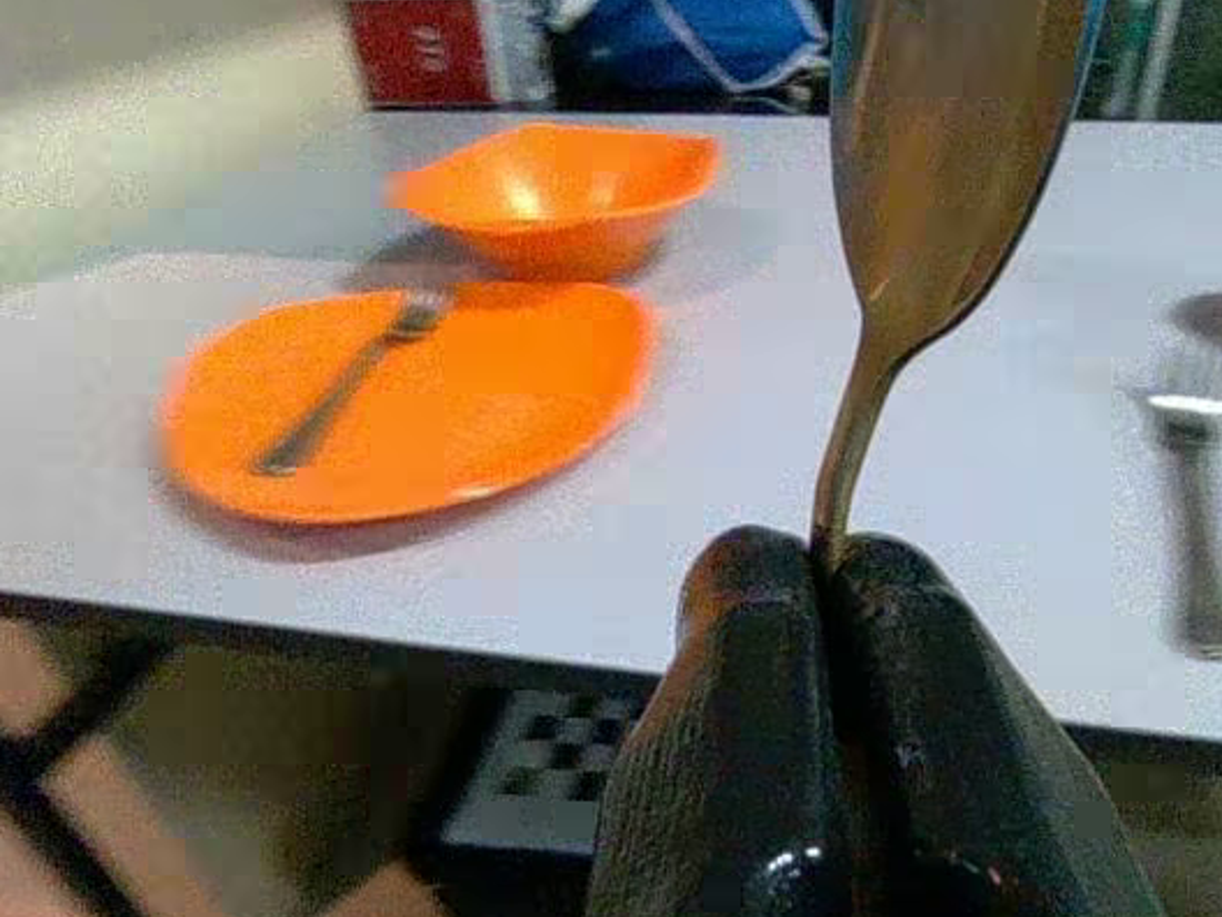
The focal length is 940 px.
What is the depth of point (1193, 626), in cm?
29.3
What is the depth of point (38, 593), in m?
0.339
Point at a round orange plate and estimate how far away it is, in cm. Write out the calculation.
Location: (470, 411)
Edges: (162, 425), (644, 381)
Size in the image = sqrt((644 - 162)^2 + (425 - 381)^2) = 484 px
True size ≈ 21.4 cm
Distance = focal length * true size / size in the image = 940 * 21.4 / 484 = 41.6 cm
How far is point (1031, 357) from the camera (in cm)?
44.6
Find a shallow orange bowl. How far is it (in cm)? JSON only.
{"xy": [547, 193], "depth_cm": 61.5}
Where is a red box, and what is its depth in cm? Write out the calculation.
Location: (450, 47)
Edges: (359, 52), (544, 42)
Size in the image = sqrt((544 - 359)^2 + (52 - 42)^2) = 185 px
True size ≈ 19.0 cm
Distance = focal length * true size / size in the image = 940 * 19.0 / 185 = 96.5 cm
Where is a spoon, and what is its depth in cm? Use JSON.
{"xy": [963, 47], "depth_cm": 8.3}
